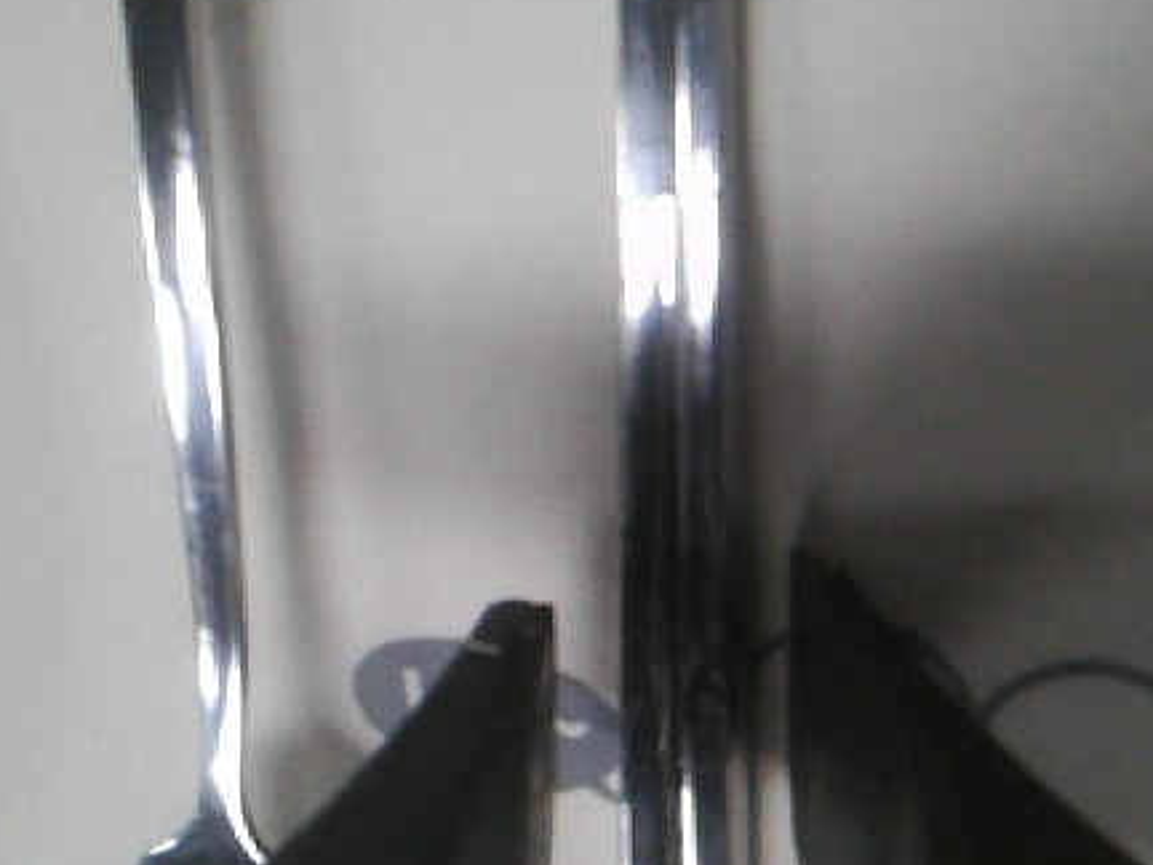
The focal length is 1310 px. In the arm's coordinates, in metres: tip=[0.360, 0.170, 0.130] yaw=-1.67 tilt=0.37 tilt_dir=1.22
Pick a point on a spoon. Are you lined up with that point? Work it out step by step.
Spoon: pixel (214, 852)
Going straight down, the gripper lands at: (725, 637)
Gap right in the picture ~ -0.054 m
Gap up in the picture ~ -0.030 m
Picture right, in the arm's axes = (cos(yaw), sin(yaw)) = (cos(-1.67), sin(-1.67)) = (-0.099, -0.995)
Picture up, in the arm's axes = (-sin(yaw), cos(yaw)) = (0.995, -0.099)
Move = gap right * picture right + gap up * picture up = -0.054 * (-0.099, -0.995) + (-0.030) * (0.995, -0.099) = (-0.025, 0.057) m
Goal = tip + move = (0.360, 0.170) + (-0.025, 0.057) = (0.335, 0.227) m
Length of the move = sqrt((-0.025)**2 + 0.057**2) = 0.062 m
Lined up (within 0.02 m)? 0.062 >= 0.02, so no
